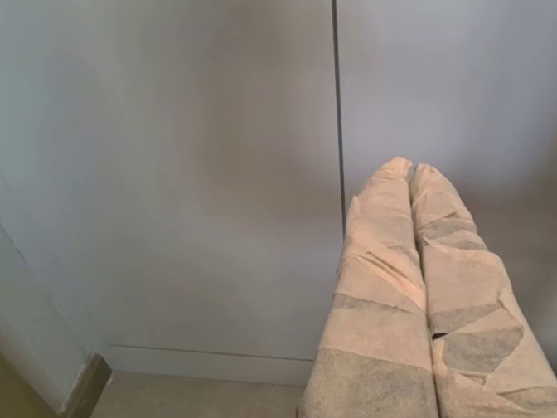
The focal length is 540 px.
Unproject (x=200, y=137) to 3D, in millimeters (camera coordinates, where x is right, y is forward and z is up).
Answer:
(-91, 659, 84)

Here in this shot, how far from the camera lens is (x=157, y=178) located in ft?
2.364

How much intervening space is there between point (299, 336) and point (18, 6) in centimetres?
64.2

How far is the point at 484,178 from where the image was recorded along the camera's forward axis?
62.7cm

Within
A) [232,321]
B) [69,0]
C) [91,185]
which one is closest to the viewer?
[69,0]

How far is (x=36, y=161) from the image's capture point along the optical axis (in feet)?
2.389

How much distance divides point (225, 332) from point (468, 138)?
1.918 feet

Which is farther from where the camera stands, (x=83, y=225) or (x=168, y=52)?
(x=83, y=225)

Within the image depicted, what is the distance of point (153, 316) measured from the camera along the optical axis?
975 millimetres

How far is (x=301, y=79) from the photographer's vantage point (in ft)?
1.892

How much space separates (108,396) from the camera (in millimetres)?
1136

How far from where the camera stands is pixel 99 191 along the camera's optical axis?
75.5cm

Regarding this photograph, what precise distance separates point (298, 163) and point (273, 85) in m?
0.112

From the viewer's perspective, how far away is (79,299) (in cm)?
96.6

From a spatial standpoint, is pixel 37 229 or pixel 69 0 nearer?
pixel 69 0

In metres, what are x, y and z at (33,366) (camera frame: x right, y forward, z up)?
(-0.388, 0.935, -0.252)

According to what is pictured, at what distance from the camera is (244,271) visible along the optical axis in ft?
2.764

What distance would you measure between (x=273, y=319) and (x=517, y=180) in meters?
0.484

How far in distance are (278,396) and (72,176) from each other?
603mm

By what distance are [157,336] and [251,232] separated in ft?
1.219

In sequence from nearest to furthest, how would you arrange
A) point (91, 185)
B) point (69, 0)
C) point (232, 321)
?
point (69, 0) < point (91, 185) < point (232, 321)

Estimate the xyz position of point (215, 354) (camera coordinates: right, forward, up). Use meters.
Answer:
(-0.117, 1.053, -0.274)

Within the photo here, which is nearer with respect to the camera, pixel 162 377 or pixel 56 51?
pixel 56 51
